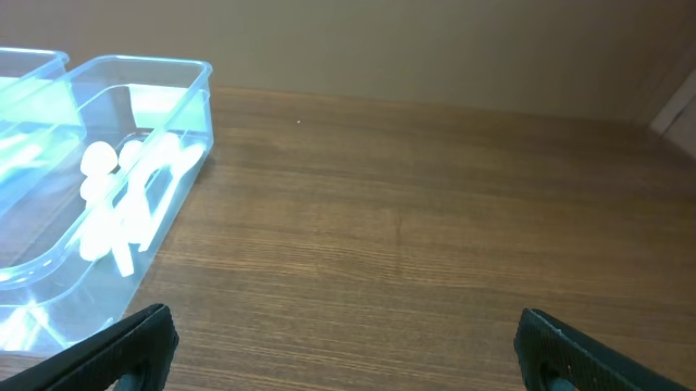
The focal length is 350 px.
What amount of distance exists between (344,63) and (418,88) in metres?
0.132

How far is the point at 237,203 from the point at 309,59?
314mm

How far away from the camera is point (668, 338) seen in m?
0.283

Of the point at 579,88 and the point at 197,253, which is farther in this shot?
the point at 579,88

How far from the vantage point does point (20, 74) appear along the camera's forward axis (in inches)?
15.96

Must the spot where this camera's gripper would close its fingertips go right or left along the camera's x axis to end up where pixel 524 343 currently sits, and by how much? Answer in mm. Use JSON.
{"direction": "right", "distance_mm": 47}

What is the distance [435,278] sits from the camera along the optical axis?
31.1cm

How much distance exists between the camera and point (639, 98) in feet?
1.966

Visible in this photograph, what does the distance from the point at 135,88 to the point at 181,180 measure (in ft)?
0.534

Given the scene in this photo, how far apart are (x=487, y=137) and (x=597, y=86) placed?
9.31 inches

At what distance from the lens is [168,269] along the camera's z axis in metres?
0.293

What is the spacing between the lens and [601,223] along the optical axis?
0.393m

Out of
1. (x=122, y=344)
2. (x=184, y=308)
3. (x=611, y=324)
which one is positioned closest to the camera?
(x=122, y=344)

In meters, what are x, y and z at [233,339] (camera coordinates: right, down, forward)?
(-0.080, 0.104, 0.251)

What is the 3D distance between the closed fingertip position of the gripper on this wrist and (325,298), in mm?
197

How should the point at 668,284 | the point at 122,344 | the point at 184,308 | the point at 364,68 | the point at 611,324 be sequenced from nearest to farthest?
the point at 122,344 < the point at 184,308 < the point at 611,324 < the point at 668,284 < the point at 364,68

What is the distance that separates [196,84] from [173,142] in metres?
0.073

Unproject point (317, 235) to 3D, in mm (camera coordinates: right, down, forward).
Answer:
(-27, 39, 340)

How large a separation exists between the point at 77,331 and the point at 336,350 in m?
0.166

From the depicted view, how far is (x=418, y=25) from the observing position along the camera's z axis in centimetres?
53.7

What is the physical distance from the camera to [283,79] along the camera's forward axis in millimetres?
597

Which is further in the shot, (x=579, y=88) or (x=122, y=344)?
(x=579, y=88)

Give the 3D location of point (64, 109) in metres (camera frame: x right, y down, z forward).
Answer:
(-0.290, -0.088, 0.361)

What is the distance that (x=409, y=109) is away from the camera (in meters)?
0.589

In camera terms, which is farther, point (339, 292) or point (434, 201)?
point (434, 201)

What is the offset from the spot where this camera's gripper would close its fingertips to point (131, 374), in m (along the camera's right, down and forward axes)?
(-0.049, 0.007, -0.014)

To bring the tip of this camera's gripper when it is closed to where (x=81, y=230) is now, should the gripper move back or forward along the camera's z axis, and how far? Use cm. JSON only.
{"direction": "forward", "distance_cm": 9.8}
